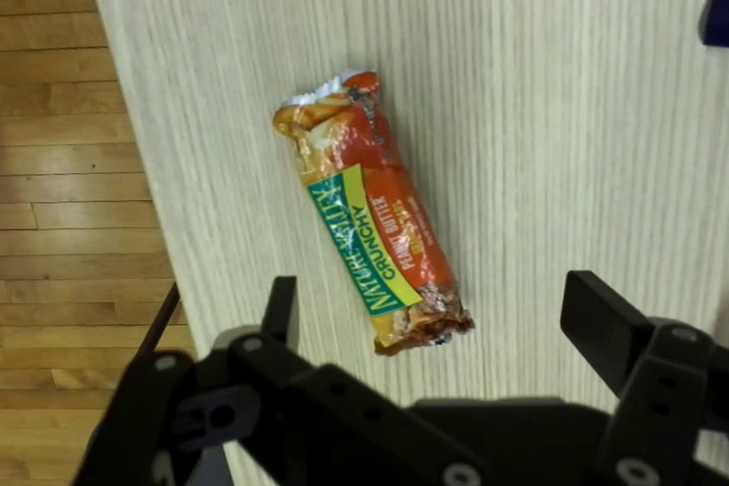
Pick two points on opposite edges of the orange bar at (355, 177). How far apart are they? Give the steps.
True size ≈ 12.2 cm
Endpoints: (320, 86), (420, 346)
Size in the image = √((420 - 320)² + (346 - 86)²) = 279 px
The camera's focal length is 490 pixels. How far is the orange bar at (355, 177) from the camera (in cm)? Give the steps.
Depth = focal length × true size / size in the image = 490 × 12.2 / 279 = 21.4 cm
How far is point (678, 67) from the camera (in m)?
0.199
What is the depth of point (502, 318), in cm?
24.5
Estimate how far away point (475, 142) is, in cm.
21.5
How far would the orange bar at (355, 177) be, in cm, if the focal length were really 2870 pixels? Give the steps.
Depth = focal length × true size / size in the image = 2870 × 12.2 / 279 = 125.5 cm
